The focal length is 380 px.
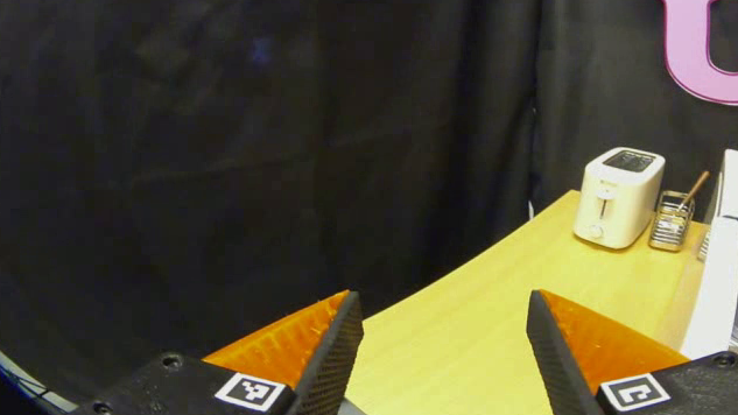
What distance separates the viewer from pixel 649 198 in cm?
54.9

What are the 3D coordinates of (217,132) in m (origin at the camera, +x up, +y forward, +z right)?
(0.115, 0.521, -0.233)

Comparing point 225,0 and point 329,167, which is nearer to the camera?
point 225,0

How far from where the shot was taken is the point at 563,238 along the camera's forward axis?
0.639 metres

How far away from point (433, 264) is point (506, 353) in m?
0.483

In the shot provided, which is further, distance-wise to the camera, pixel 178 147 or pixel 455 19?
pixel 455 19

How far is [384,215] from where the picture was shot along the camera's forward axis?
73.2 centimetres

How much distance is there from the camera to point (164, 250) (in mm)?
546

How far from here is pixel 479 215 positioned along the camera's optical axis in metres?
0.958

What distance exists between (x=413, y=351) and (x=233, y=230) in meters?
0.349

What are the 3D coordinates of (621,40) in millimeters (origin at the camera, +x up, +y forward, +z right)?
(406, 602, 556)

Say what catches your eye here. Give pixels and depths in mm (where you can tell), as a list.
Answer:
- small wire holder [670, 224]
- white toaster [618, 196]: 528 mm

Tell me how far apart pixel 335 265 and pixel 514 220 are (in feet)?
1.789

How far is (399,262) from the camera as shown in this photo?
801mm

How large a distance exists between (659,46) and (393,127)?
2.025 ft

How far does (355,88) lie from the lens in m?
0.601

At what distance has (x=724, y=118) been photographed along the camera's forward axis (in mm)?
469
